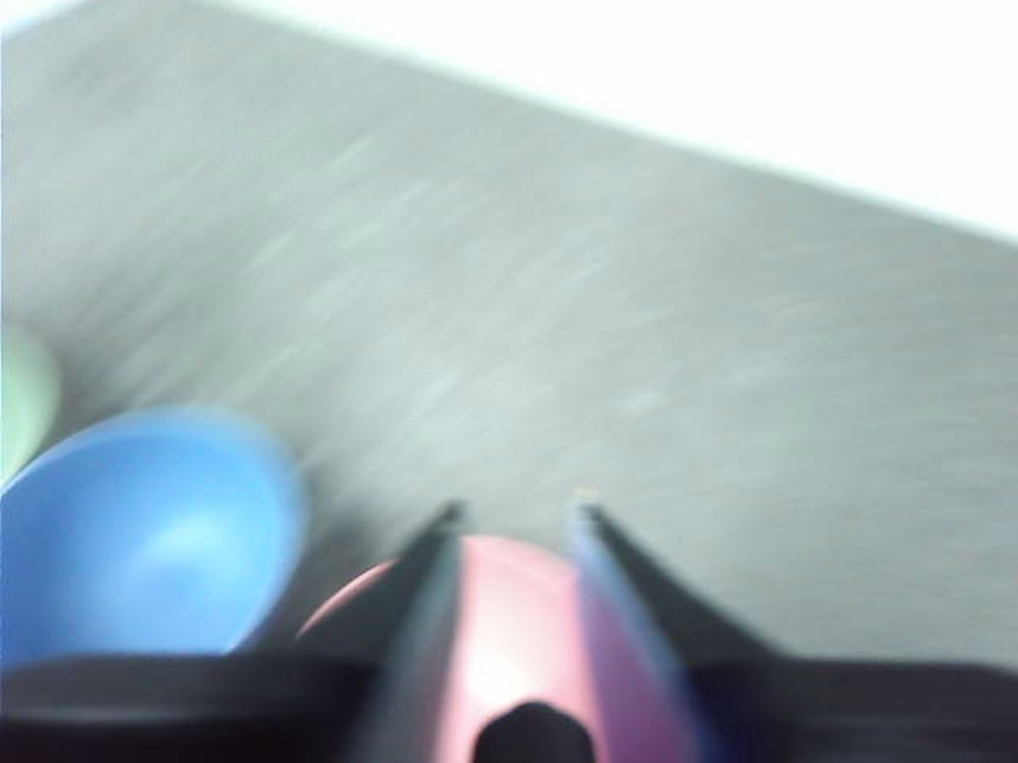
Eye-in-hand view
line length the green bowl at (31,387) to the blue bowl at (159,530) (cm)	13.2
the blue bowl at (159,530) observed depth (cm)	39.3
